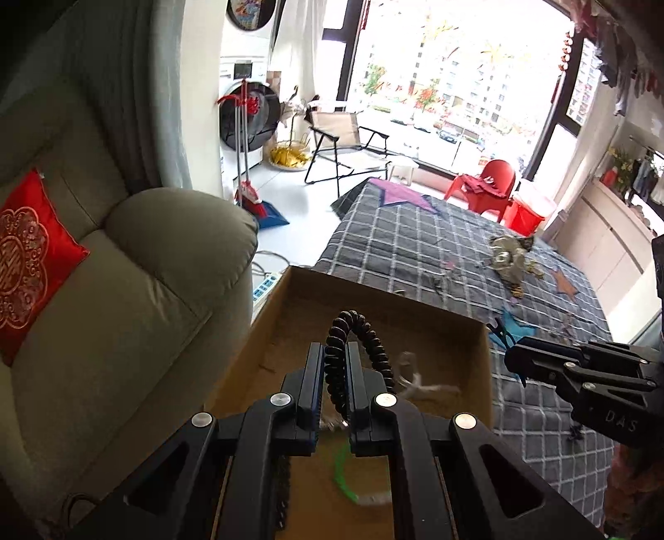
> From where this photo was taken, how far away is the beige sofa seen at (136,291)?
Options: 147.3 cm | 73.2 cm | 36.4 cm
36.4 cm
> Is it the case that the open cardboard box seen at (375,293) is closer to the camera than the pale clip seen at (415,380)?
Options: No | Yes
No
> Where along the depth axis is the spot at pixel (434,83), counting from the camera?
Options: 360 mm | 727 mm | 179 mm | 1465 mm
1465 mm
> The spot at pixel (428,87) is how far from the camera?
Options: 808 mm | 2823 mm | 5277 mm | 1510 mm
1510 mm
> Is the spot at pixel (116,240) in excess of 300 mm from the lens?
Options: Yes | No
Yes
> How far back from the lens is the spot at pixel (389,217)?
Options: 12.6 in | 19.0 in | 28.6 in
19.0 in
